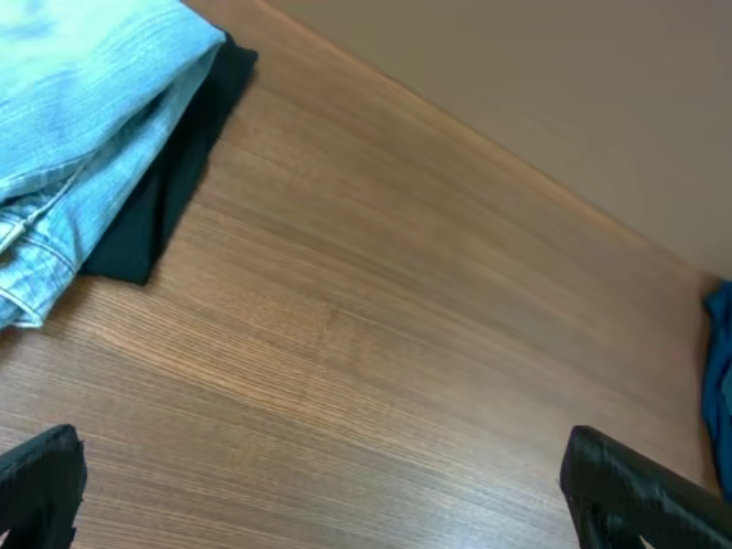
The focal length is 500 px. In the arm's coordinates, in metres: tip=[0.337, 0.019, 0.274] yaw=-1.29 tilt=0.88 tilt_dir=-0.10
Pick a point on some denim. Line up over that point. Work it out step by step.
Denim: at (6, 128)
Where the gripper would land: (154, 449)
Offset right in the picture ≈ -0.117 m
Offset up in the picture ≈ 0.183 m
Picture right, in the arm's axes = (cos(yaw), sin(yaw)) = (cos(-1.29), sin(-1.29)) = (0.277, -0.961)
Picture up, in the arm's axes = (-sin(yaw), cos(yaw)) = (0.961, 0.277)
Move = offset right × picture right + offset up × picture up = -0.117 × (0.277, -0.961) + 0.183 × (0.961, 0.277) = (0.143, 0.163) m
Goal = tip + move = (0.337, 0.019) + (0.143, 0.163) = (0.480, 0.182) m
Length of the move = √(0.143² + 0.163²) = 0.217 m
Lined up before the move (within 0.02 m)? 0.217 ≥ 0.02, so no
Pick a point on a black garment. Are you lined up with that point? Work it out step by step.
Black garment: at (131, 244)
Where the gripper would land: (154, 449)
Offset right in the picture ≈ -0.035 m
Offset up in the picture ≈ 0.138 m
Picture right, in the arm's axes = (cos(yaw), sin(yaw)) = (cos(-1.29), sin(-1.29)) = (0.277, -0.961)
Picture up, in the arm's axes = (-sin(yaw), cos(yaw)) = (0.961, 0.277)
Move = offset right × picture right + offset up × picture up = -0.035 × (0.277, -0.961) + 0.138 × (0.961, 0.277) = (0.123, 0.072) m
Goal = tip + move = (0.337, 0.019) + (0.123, 0.072) = (0.460, 0.091) m
Length of the move = √(0.123² + 0.072²) = 0.143 m
Lined up (within 0.02 m)? 0.143 ≥ 0.02, so no
